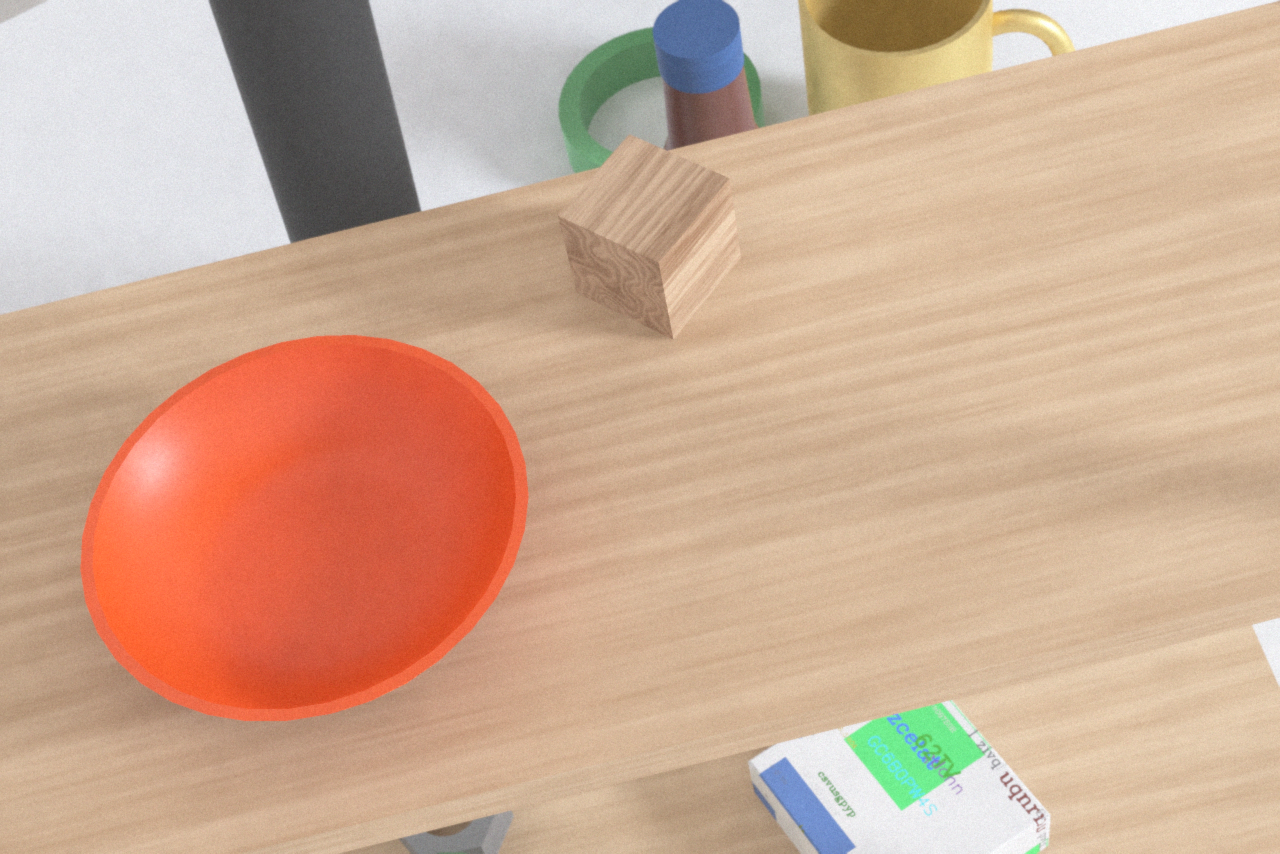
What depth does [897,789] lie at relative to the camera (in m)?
0.766

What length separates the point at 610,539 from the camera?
523 mm

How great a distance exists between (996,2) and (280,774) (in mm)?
666

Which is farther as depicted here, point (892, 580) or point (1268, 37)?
point (1268, 37)

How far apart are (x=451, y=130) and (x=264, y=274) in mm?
463

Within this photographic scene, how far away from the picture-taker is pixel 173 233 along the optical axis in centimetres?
102.3

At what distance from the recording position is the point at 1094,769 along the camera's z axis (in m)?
0.790

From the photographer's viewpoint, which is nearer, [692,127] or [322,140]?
[322,140]

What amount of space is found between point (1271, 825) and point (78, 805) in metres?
0.453

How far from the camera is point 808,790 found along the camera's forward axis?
0.771m

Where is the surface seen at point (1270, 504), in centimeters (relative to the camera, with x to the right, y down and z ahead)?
(14.9, 1.8, 50.4)

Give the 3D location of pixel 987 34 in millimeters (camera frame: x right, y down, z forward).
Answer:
(146, -165, 895)

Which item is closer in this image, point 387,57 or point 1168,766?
point 1168,766

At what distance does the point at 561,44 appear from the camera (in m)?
1.062

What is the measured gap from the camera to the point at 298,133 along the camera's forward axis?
0.673 metres

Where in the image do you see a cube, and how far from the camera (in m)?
[651,235], 0.535 m

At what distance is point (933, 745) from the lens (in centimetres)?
77.4
